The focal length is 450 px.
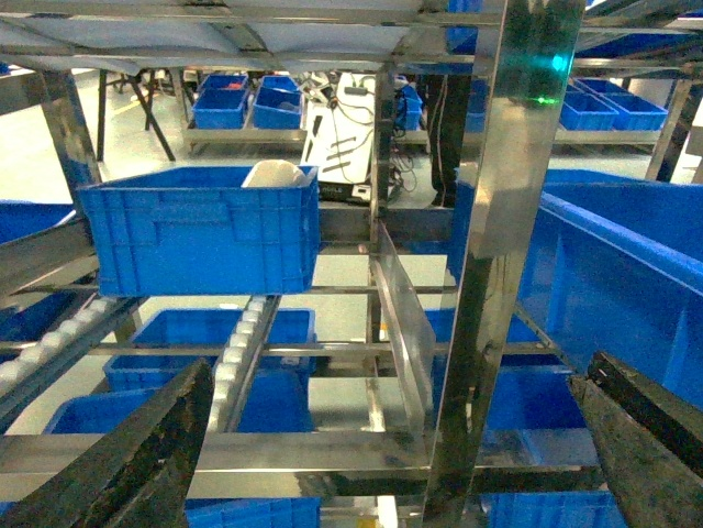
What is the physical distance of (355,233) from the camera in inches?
42.48

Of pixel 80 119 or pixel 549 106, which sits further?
pixel 80 119

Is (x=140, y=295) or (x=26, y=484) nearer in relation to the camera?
(x=26, y=484)

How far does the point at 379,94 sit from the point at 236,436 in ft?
2.44

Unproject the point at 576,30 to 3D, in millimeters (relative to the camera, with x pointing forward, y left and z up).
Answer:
(209, -101, 115)

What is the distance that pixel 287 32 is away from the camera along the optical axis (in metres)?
0.52

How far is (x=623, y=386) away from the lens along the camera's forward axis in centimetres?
8.8

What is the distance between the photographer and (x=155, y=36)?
0.53 meters

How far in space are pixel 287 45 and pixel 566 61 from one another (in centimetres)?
47.1

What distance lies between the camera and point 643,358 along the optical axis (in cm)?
37.0

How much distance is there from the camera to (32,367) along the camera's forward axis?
491 mm

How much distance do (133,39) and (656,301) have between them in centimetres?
63.7

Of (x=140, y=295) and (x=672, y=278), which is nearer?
(x=672, y=278)

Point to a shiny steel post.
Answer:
(501, 275)

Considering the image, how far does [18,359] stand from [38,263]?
406 millimetres

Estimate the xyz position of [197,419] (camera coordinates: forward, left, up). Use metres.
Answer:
(0.090, 0.034, -0.030)

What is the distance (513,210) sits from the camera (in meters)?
0.25

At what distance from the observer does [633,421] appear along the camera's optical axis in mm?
85
